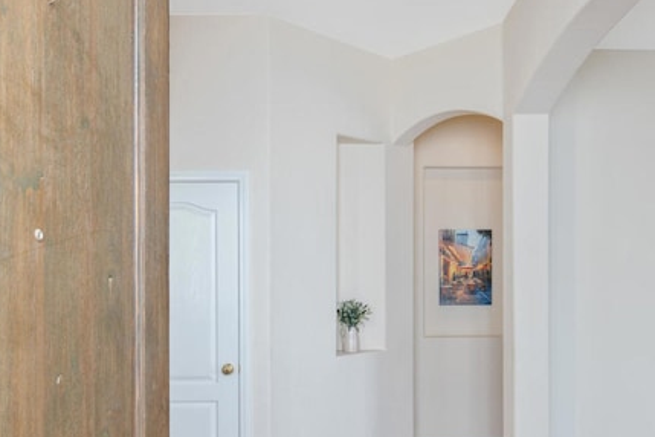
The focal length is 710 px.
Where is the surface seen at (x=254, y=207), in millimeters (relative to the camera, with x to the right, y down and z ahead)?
(-435, -66, 4255)

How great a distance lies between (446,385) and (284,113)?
2.85 m

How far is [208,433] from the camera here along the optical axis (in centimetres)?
416

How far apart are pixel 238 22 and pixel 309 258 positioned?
58.4 inches

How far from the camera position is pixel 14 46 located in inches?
30.2

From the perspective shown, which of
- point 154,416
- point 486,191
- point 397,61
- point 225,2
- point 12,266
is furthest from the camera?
point 486,191

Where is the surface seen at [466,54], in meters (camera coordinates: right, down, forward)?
(0.90, -1.06, 4.60)

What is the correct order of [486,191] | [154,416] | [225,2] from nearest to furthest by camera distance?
1. [154,416]
2. [225,2]
3. [486,191]

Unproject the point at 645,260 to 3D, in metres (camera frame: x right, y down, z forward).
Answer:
(2.14, 0.28, 4.65)

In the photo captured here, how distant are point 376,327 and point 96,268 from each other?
13.5 feet

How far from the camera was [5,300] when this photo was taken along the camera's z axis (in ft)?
2.42

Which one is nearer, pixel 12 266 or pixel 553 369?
pixel 12 266

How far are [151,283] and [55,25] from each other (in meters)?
0.44

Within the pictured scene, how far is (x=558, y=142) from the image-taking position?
464 centimetres

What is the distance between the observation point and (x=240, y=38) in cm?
431

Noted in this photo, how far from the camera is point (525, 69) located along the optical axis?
3.73 meters

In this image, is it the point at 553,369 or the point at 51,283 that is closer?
the point at 51,283

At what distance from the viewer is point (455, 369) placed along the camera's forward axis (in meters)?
5.89

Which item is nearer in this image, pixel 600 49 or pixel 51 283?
pixel 51 283

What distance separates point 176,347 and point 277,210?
3.33 feet

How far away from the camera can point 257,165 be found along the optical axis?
427 cm

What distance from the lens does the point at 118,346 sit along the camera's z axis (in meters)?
1.02

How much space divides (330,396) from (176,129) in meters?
1.92
